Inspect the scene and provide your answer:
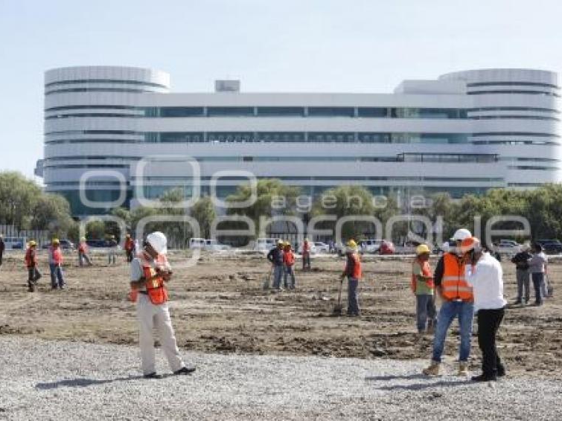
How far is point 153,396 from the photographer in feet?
39.8

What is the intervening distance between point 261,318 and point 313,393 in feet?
39.3

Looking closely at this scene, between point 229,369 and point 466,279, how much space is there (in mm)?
3672

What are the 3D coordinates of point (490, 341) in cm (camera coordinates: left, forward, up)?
(-282, 1337, -177)

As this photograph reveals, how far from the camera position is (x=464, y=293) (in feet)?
46.5

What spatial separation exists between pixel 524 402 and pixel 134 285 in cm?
540

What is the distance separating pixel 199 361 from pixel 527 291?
16.0m

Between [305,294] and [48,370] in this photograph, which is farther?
[305,294]

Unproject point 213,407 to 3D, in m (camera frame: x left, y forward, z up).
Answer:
(0.79, 11.53, -2.30)

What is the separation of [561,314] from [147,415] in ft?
56.9

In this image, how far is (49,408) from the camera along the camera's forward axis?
37.3 ft

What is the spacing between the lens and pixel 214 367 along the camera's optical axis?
14.6m

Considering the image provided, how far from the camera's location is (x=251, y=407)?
457 inches

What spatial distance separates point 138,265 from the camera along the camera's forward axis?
1370 centimetres

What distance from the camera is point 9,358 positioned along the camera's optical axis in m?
15.6

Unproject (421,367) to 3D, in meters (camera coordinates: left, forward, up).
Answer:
(-2.12, 14.90, -2.37)

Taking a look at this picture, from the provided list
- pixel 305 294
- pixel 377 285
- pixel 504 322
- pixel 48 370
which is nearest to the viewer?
pixel 48 370

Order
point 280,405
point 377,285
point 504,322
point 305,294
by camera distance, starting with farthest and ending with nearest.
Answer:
point 377,285, point 305,294, point 504,322, point 280,405

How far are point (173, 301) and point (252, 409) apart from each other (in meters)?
18.8

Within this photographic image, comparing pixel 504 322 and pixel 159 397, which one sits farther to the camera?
pixel 504 322

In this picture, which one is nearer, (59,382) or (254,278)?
(59,382)

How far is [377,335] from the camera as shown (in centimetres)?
1995

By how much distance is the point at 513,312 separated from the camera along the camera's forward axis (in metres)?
26.1
